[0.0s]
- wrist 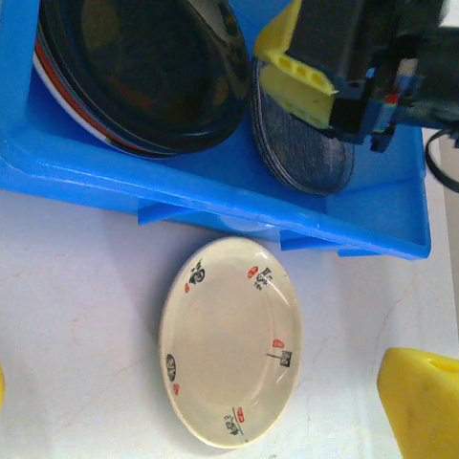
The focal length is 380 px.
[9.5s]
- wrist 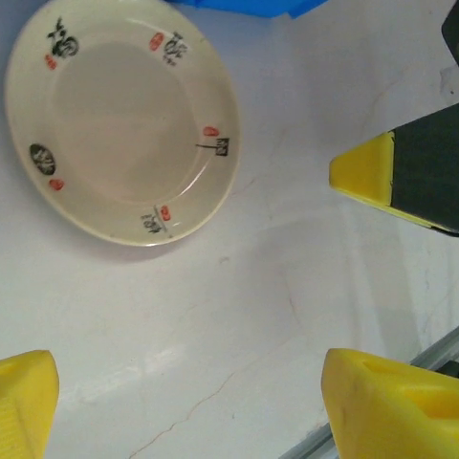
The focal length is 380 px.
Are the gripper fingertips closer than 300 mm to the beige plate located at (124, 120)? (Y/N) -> Y.
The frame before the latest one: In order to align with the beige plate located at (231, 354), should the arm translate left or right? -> Right.
